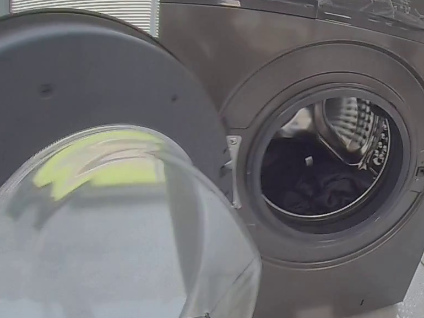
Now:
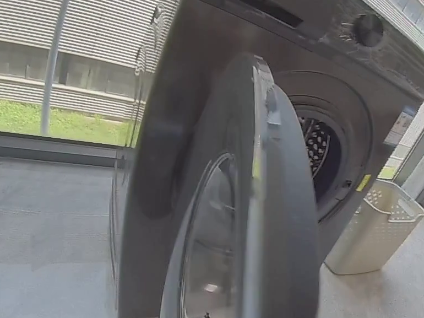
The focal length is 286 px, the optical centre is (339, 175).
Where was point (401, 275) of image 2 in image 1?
out of view
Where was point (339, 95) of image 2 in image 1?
[372, 63]
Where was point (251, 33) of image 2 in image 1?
[240, 18]
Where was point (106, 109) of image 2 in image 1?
hidden
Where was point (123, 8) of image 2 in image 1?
hidden
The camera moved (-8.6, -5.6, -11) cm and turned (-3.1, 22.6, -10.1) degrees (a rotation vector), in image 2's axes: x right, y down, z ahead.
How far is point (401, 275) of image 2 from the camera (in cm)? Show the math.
Match in image 1: out of view, so can't triangulate
Depth by eye ≈ 135.3 cm
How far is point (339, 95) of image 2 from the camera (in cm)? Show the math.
Match in image 1: (372, 63)
Lens distortion: too large to triangulate
Depth by eye ≈ 54.0 cm
